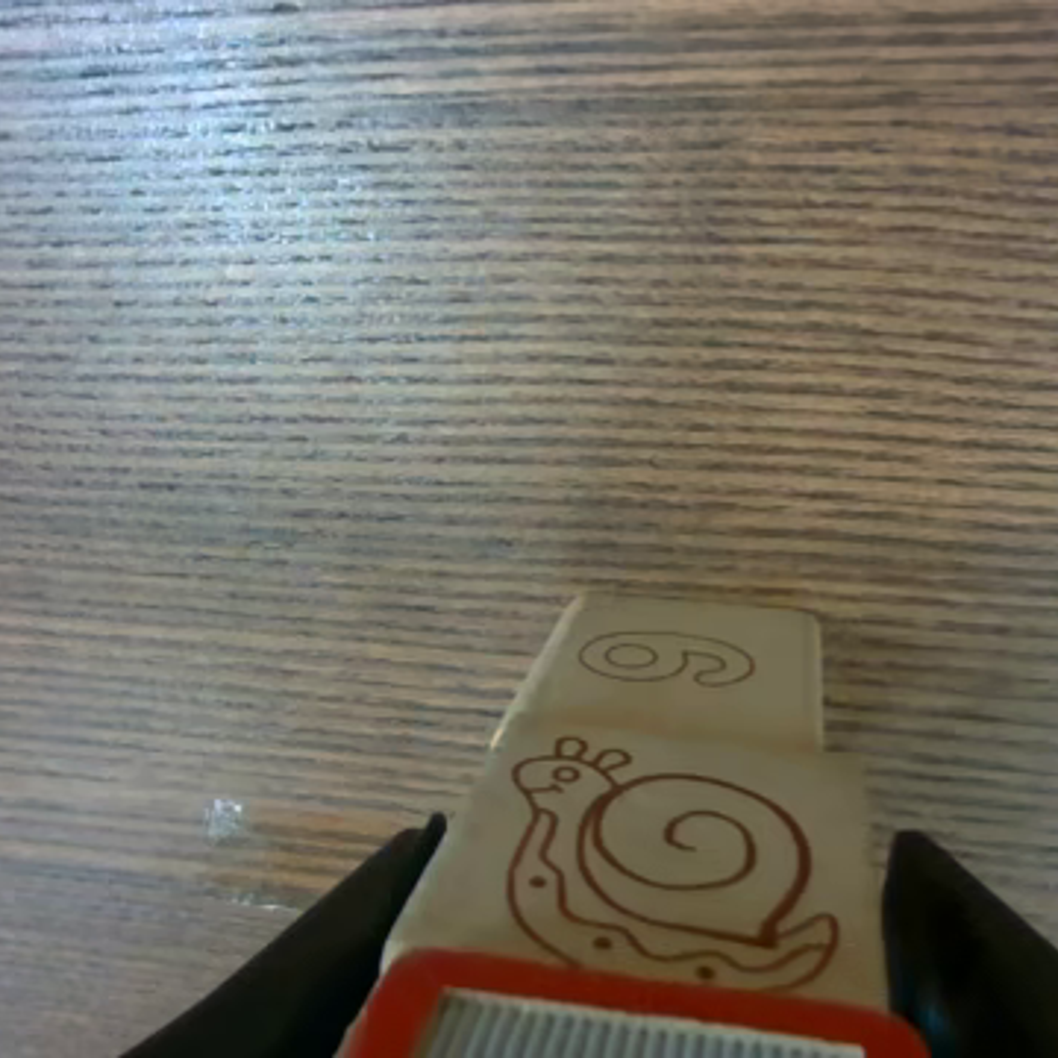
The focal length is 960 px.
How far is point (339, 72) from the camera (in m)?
0.102
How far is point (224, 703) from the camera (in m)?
0.130
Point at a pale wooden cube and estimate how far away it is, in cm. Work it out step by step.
Pixel: (650, 853)
Edges: (446, 837), (876, 880)
Span in pixels = √((876 − 446)² + (880 − 837)²) = 432 px
Physical span ≈ 3.0 cm
Depth = focal length × physical span / span in pixels = 960 × 3.0 / 432 = 6.7 cm
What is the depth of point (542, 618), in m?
0.118
